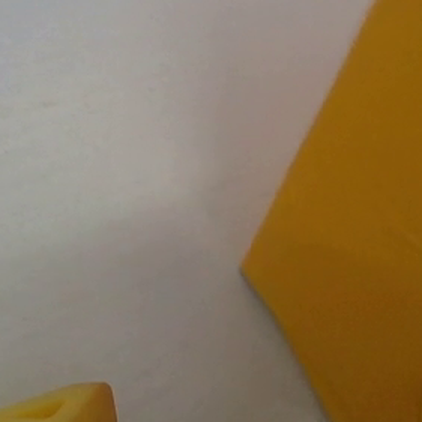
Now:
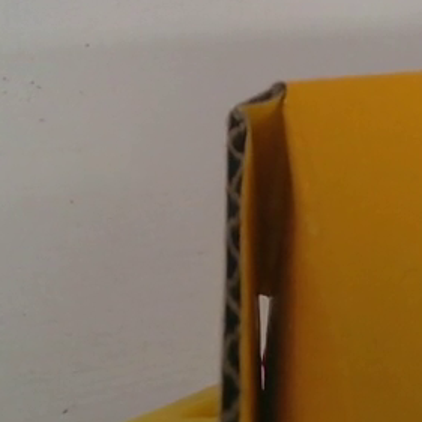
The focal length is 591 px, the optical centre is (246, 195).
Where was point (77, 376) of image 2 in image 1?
out of view
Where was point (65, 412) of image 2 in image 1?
out of view
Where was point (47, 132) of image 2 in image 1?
out of view
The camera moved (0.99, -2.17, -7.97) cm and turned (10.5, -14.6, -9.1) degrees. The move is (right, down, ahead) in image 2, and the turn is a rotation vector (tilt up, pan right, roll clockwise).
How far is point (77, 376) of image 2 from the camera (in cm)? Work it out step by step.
In image 1: out of view, so can't triangulate
Depth ≈ 17.9 cm
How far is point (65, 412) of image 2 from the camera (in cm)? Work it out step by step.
In image 1: out of view, so can't triangulate
Depth ≈ 17.4 cm
